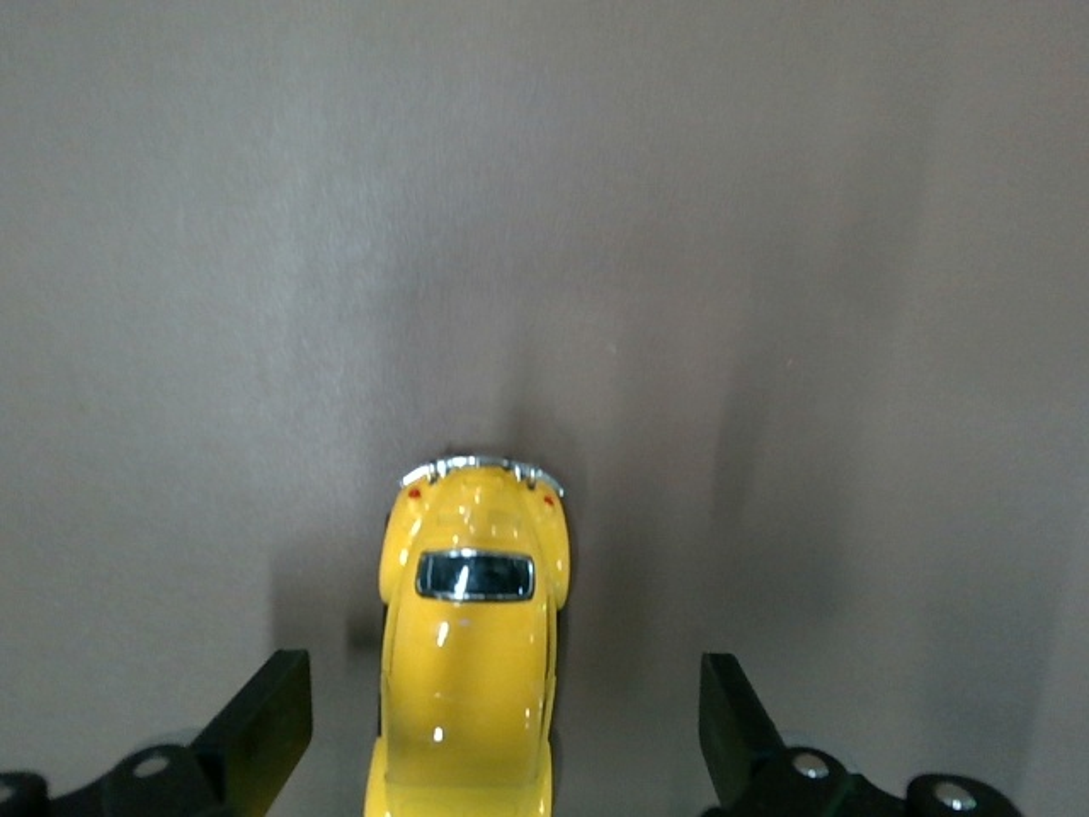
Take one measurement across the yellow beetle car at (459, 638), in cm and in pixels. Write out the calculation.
Actual size ≈ 3.8 cm
Opposite edges: (385, 634), (555, 644)
Size in the image = √((555 − 385)² + (644 − 634)²) = 170 px
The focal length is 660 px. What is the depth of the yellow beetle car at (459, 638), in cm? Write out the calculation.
Distance = focal length × actual size / size in the image = 660 × 3.8 / 170 = 14.8 cm
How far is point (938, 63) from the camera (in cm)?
16.0
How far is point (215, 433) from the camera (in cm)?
15.4
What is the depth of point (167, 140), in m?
0.146
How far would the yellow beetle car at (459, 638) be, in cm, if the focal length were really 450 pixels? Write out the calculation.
Distance = focal length × actual size / size in the image = 450 × 3.8 / 170 = 10.1 cm
